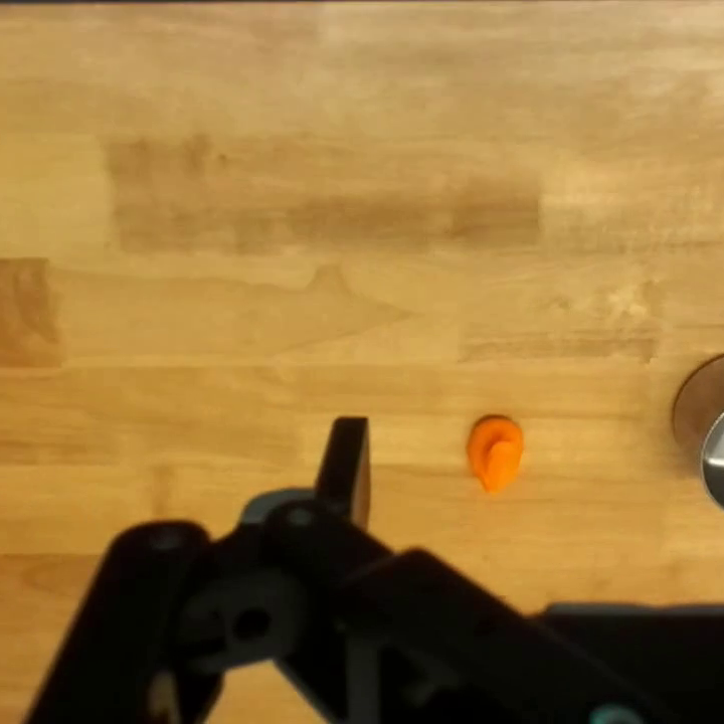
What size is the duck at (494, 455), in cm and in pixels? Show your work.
Physical size ≈ 5.4 cm
Edge pixels: (494, 414), (494, 493)
Size in pixels = 493 - 414 = 79 px
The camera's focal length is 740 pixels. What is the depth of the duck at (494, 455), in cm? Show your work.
Distance from the camera = focal length × physical size / size in pixels = 740 × 5.4 / 79 = 50.6 cm
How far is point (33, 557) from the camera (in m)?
0.572
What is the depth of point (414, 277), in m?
0.485
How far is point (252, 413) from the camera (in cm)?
52.3
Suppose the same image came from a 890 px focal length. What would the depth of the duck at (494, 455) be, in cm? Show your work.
Distance from the camera = focal length × physical size / size in pixels = 890 × 5.4 / 79 = 60.8 cm
